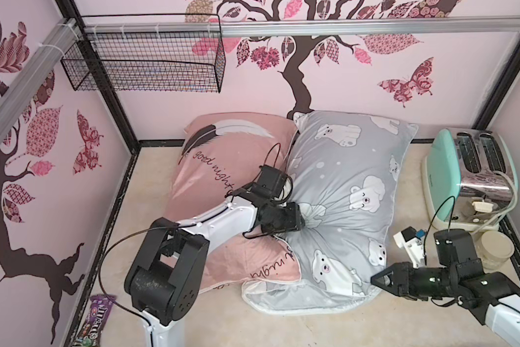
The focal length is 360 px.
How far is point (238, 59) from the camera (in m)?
1.05
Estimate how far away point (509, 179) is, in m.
0.89
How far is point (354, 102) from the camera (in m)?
1.18
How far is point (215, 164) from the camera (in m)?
0.98
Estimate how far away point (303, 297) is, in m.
0.89
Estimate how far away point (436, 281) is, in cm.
68.5
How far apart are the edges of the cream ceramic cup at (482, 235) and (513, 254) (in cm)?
8.0
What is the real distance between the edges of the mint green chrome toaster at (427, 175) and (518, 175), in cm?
23.5
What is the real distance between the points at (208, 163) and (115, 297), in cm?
41.0
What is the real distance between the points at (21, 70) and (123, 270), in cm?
52.5
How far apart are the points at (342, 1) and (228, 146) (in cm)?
49.5
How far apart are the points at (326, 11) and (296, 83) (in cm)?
24.4
